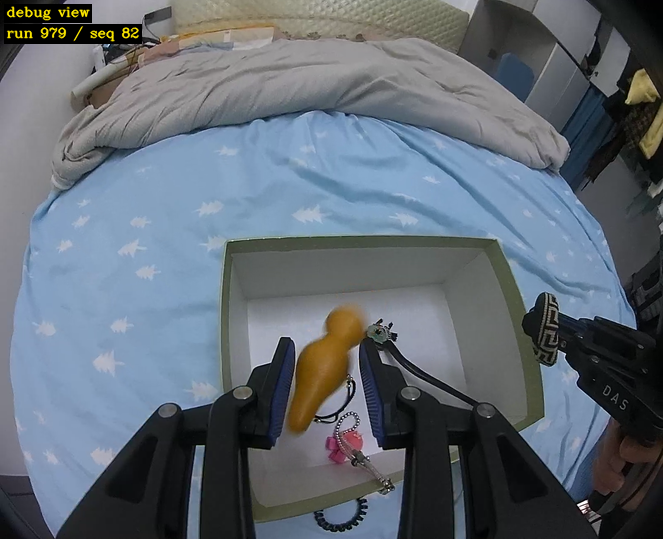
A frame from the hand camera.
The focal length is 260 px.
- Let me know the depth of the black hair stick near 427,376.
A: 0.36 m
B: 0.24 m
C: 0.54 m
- B
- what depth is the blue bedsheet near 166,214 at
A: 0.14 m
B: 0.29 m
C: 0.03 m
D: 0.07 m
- B
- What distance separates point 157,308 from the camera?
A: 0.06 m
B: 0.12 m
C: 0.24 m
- C
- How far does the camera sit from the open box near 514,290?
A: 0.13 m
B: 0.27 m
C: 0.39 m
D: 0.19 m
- D
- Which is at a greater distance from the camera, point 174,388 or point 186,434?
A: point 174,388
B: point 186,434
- A
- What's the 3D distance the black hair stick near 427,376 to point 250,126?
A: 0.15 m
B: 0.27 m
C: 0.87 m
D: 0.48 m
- D
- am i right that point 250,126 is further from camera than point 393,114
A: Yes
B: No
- B
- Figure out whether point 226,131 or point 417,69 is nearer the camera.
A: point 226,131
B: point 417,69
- A
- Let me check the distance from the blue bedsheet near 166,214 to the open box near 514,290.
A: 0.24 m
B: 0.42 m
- B
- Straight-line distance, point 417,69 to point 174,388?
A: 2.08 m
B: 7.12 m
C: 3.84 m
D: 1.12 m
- D
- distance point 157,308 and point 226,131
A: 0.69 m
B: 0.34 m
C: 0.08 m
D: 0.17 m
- B
